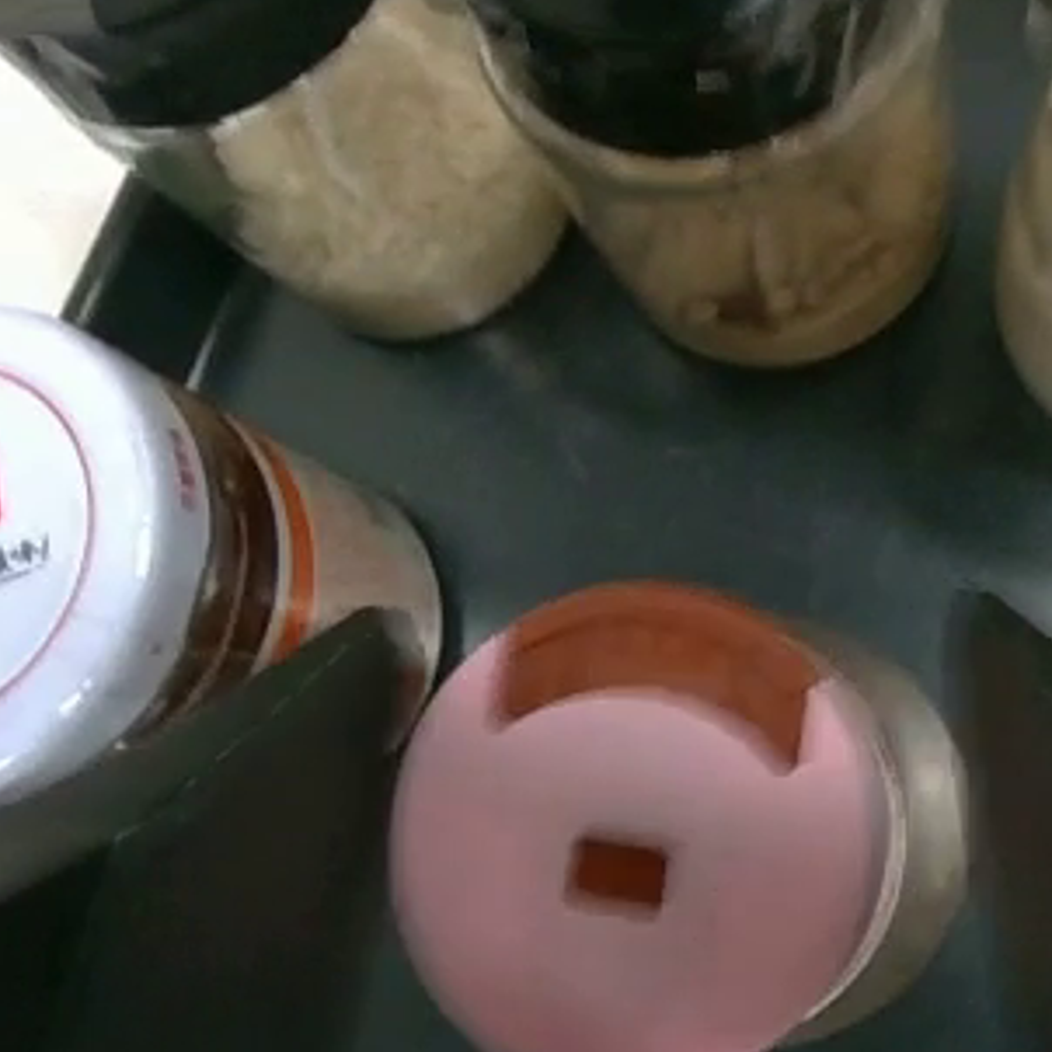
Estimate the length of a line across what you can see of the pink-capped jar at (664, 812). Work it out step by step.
Actual size ≈ 4.5 cm
Edges: (571, 597), (768, 1051)
Size in the image = √((768 - 571)² + (1051 - 597)²) = 495 px
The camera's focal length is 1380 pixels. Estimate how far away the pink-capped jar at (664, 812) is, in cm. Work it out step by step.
Distance from the camera = focal length · actual size / size in the image = 1380 · 4.5 / 495 = 12.5 cm
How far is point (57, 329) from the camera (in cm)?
16.8
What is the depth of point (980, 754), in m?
0.133
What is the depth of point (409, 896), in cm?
12.6
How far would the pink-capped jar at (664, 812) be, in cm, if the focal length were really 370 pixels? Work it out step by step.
Distance from the camera = focal length · actual size / size in the image = 370 · 4.5 / 495 = 3.4 cm
